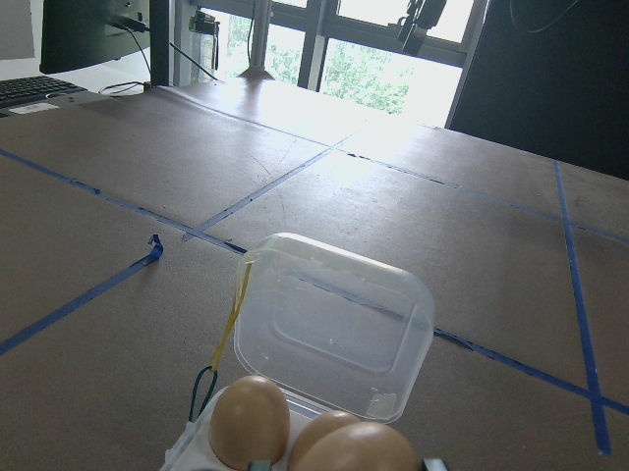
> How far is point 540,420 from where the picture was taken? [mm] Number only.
344
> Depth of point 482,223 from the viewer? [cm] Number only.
65.5
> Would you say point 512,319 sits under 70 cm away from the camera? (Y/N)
Y
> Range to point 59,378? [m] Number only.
0.300
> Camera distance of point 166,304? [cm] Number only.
38.1
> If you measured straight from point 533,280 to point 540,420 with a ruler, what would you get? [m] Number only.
0.226
